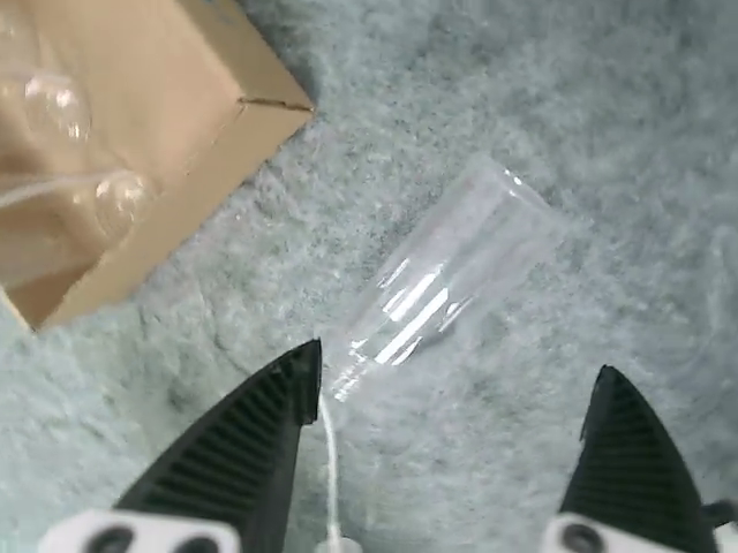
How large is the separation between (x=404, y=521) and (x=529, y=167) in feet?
0.579

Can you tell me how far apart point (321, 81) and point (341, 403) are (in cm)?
14.6

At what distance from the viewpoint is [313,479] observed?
0.267 metres

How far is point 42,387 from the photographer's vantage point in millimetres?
325

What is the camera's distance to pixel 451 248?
216 millimetres

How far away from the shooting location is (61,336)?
1.004ft

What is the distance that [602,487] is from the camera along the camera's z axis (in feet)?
0.283

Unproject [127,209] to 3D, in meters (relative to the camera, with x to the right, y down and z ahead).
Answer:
(-0.127, -0.035, 0.262)

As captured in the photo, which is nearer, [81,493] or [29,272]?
[29,272]

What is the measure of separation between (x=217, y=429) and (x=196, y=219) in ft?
0.518

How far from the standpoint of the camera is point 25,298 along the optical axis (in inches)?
9.31

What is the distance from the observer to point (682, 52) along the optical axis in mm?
174

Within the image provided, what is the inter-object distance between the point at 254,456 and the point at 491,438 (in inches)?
6.21

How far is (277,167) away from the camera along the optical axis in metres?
0.231

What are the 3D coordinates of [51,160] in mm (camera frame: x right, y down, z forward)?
(-171, -61, 272)

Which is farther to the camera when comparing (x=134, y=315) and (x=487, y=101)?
(x=134, y=315)

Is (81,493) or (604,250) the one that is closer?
(604,250)
